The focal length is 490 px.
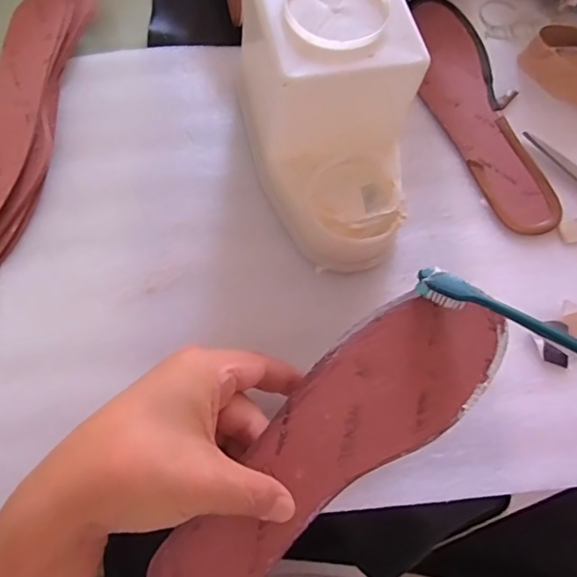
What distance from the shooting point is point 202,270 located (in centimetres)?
35.0

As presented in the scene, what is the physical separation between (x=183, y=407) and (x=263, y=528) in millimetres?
86

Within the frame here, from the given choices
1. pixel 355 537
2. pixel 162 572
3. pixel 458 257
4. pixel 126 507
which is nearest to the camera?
pixel 126 507

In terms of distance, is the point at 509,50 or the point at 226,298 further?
the point at 509,50

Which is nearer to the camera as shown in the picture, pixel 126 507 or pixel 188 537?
pixel 126 507

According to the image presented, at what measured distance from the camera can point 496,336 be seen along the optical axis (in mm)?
306

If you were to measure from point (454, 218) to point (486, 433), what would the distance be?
159 millimetres

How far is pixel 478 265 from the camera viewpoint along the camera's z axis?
38.2 cm

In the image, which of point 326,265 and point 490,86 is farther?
point 490,86

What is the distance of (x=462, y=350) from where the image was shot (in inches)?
11.91

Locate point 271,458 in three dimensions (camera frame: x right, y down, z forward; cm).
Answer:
(-1.0, 9.3, 28.3)

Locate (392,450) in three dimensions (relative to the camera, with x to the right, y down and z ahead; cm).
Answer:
(5.7, 8.9, 28.9)

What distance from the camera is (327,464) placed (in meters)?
0.285

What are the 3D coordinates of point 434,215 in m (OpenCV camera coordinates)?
(0.115, -0.059, 0.397)

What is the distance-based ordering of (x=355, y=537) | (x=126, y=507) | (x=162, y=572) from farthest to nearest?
1. (x=355, y=537)
2. (x=162, y=572)
3. (x=126, y=507)

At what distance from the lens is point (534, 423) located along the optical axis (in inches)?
13.60

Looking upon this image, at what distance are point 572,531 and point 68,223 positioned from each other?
575mm

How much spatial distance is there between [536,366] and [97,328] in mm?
296

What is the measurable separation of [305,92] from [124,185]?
166mm

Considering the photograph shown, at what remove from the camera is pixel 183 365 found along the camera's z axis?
0.266m

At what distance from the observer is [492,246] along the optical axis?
15.17 inches

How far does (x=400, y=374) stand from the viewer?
0.297 metres
